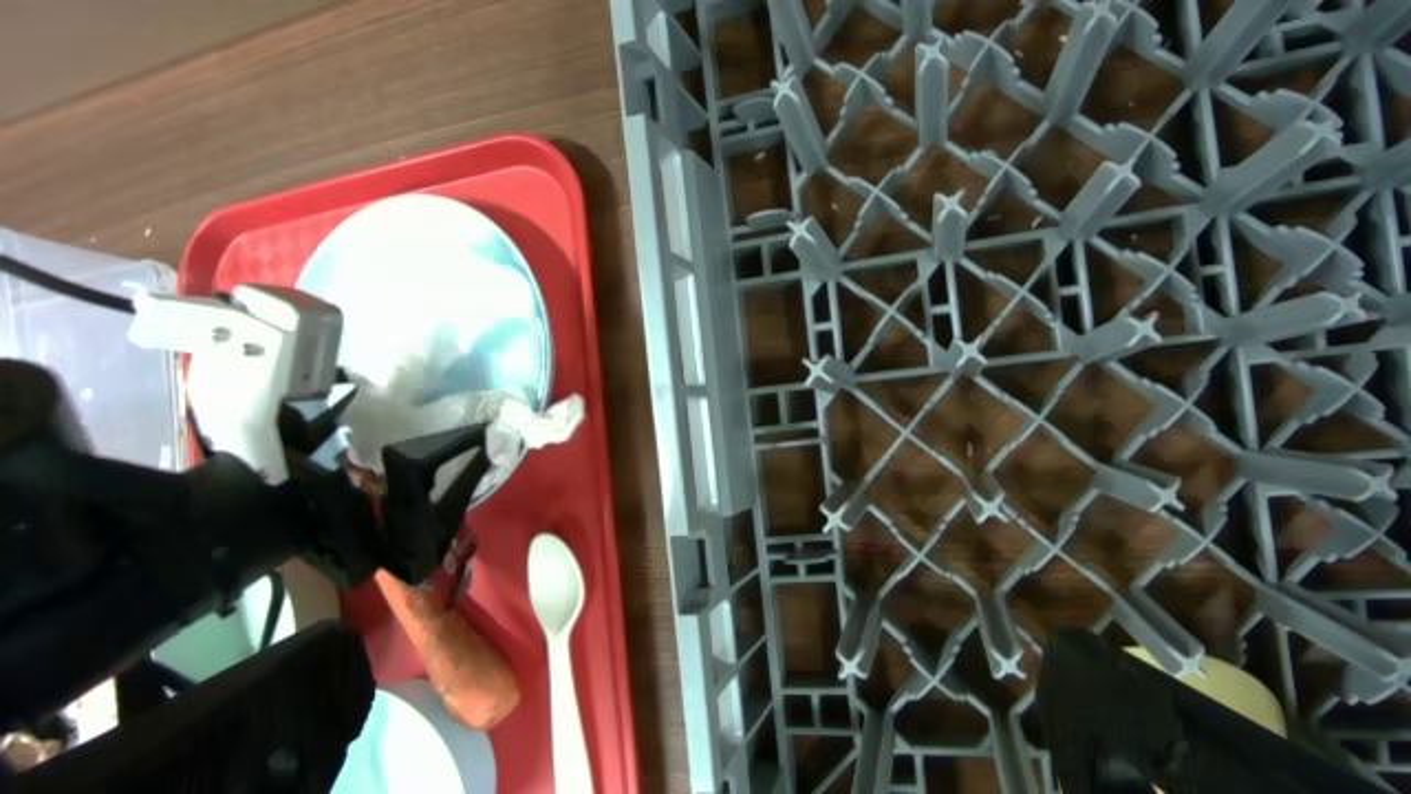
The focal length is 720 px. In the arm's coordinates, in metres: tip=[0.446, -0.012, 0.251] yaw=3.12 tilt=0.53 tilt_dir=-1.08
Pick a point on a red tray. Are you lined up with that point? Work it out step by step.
Red tray: at (508, 175)
Spot straight below the gripper: (850, 488)
Gap right in the image ≈ -0.189 m
Gap up in the image ≈ 0.169 m
Image right, in the arm's axes = (cos(yaw), sin(yaw)) = (cos(3.12), sin(3.12)) = (-1.000, 0.022)
Image up, in the arm's axes = (-sin(yaw), cos(yaw)) = (-0.022, -1.000)
Move = gap right × image right + gap up × image up = -0.189 × (-1.000, 0.022) + 0.169 × (-0.022, -1.000) = (0.185, -0.173) m
New position = tip + move = (0.446, -0.012) + (0.185, -0.173) = (0.631, -0.185) m
Length of the move = √(0.185² + (-0.173)²) = 0.253 m
Lined up (within 0.02 m)? 0.253 ≥ 0.02, so no
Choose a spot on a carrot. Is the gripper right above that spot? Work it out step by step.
Carrot: at (468, 664)
Spot straight below the gripper: (850, 488)
Gap right in the image ≈ -0.195 m
Gap up in the image ≈ -0.097 m
Image right, in the arm's axes = (cos(yaw), sin(yaw)) = (cos(3.12), sin(3.12)) = (-1.000, 0.022)
Image up, in the arm's axes = (-sin(yaw), cos(yaw)) = (-0.022, -1.000)
Move = gap right × image right + gap up × image up = -0.195 × (-1.000, 0.022) + (-0.097) × (-0.022, -1.000) = (0.197, 0.093) m
New position = tip + move = (0.446, -0.012) + (0.197, 0.093) = (0.643, 0.081) m
Length of the move = √(0.197² + 0.093²) = 0.218 m
Lined up (within 0.02 m)? 0.218 ≥ 0.02, so no
